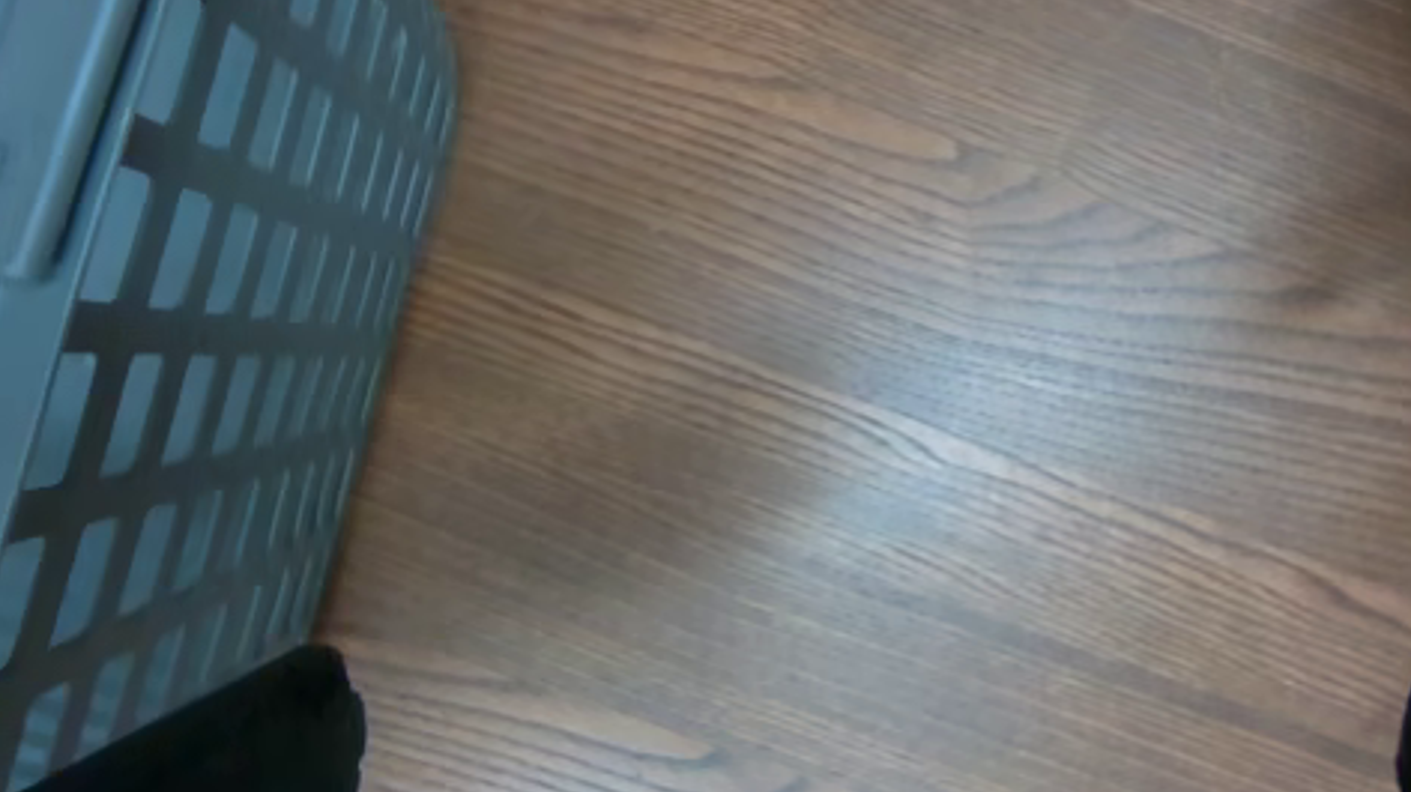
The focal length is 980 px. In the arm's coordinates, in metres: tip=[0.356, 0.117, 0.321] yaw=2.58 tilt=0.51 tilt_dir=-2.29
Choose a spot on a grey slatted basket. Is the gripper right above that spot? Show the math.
Grey slatted basket: at (88, 497)
Going straight down, the gripper lands at: (762, 472)
Offset right in the picture ≈ -0.140 m
Offset up in the picture ≈ 0.009 m, after correcting for the viewing angle (in raw pixels, the point is below the landing spot)
Picture right, in the arm's axes = (cos(yaw), sin(yaw)) = (cos(2.58), sin(2.58)) = (-0.846, 0.533)
Picture up, in the arm's axes = (-sin(yaw), cos(yaw)) = (-0.533, -0.846)
Move = offset right × picture right + offset up × picture up = -0.140 × (-0.846, 0.533) + 0.009 × (-0.533, -0.846) = (0.114, -0.082) m
Goal = tip + move = (0.356, 0.117) + (0.114, -0.082) = (0.470, 0.035) m
Distance to move = √(0.114² + (-0.082)²) = 0.140 m
Lined up (within 0.02 m)? 0.140 ≥ 0.02, so no
